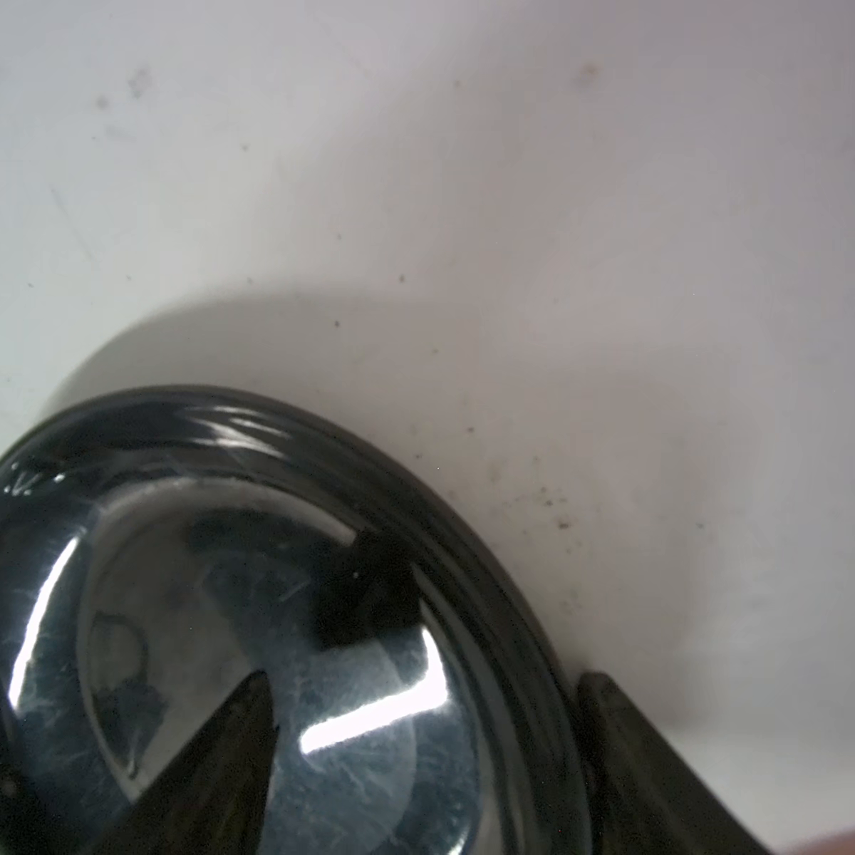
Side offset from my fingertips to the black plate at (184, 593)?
5 centimeters left

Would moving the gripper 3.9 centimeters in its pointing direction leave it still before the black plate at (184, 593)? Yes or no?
no

